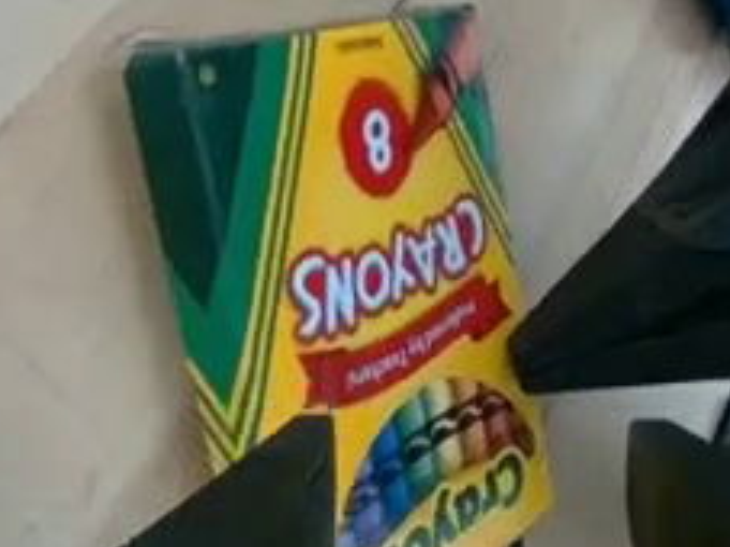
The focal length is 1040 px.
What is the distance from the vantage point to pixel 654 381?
18.4 centimetres

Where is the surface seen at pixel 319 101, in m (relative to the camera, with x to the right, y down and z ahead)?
(-0.007, -0.025, 0.155)

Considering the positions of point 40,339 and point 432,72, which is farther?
point 432,72

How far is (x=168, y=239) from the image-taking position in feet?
0.47

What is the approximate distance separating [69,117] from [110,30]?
0.01 meters

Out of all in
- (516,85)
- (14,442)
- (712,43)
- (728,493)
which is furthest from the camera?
(712,43)

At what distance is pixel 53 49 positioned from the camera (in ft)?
0.44

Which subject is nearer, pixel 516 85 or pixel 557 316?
pixel 557 316

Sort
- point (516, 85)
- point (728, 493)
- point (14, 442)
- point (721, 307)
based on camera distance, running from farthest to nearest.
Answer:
point (516, 85) → point (721, 307) → point (14, 442) → point (728, 493)

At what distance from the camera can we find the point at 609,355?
184 millimetres

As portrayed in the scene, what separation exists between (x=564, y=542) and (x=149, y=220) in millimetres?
124

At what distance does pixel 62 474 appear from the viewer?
135 mm

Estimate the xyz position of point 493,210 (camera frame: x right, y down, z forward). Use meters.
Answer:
(0.023, -0.011, 0.188)

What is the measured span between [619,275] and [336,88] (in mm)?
61

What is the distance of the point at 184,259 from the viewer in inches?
5.61

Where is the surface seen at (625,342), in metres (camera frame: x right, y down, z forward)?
(0.046, 0.012, 0.183)

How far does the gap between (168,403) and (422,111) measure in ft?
0.21

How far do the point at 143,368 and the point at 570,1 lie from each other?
132 millimetres

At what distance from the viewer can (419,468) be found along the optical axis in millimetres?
172

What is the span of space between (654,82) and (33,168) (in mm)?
170

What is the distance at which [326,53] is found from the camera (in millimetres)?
156

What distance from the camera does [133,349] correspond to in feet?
0.47

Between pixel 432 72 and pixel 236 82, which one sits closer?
pixel 236 82
